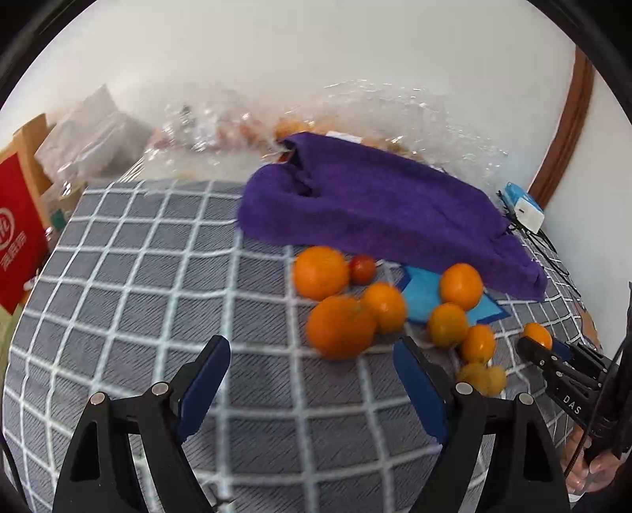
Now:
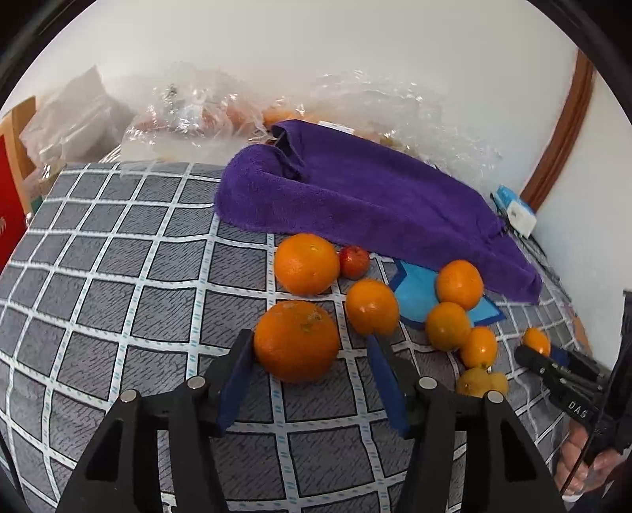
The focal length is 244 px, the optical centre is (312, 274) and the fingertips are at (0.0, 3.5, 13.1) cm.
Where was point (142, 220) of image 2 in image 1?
[170, 237]
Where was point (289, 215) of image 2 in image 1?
[304, 229]
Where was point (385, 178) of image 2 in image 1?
[392, 185]
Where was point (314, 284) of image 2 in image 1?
[327, 291]
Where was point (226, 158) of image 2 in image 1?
[242, 175]
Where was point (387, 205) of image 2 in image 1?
[394, 213]
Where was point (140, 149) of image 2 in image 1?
[161, 168]
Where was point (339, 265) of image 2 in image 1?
[350, 273]
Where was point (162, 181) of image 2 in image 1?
[185, 199]
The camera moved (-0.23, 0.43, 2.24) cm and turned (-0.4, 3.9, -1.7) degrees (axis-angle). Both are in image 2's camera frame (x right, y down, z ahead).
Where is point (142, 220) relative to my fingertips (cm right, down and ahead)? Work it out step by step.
Match in image 1: (170, 237)
Lens distortion: too large to triangulate
Depth by eye ~ 15.3 cm
Right of the camera ~ -13.2 cm
Down from the camera ~ -4.2 cm
From the fingertips = (right, down, depth) - fingertips = (-13.2, -4.2, 15.3) - (0.0, 3.5, 13.1) = (-13.2, -7.7, 2.2) cm
Between the fingers? no
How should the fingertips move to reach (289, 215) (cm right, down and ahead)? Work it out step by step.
Match in image 1: (304, 229)
Lens distortion: small
Without the rotation = (304, 229) rotated by (0.4, -3.9, 1.7) degrees = (289, 227)
Shift in y = 227 - 215 = 12 px
Pixels from centre = 227 - 274 = -47 px
Depth = (focal length * move down - pixels from centre * move ahead) / shift = (244 * 0.43 - (-47) * 2.24) / 12 = (104.92 - (-105.28)) / 12 = 210.2 / 12 = 17.5 cm
Right of the camera = (x - centre x) * depth / focal length = (289 - 312) * 17.5 / 244 = -1.6 cm
Down from the camera = (y - centre y) * depth / focal length = (215 - 274) * 17.5 / 244 = -4.2 cm
From the fingertips = (right, down, depth) - fingertips = (-1.6, -4.2, 17.5) - (0.0, 3.5, 13.1) = (-1.6, -7.7, 4.4) cm
Between the fingers? no
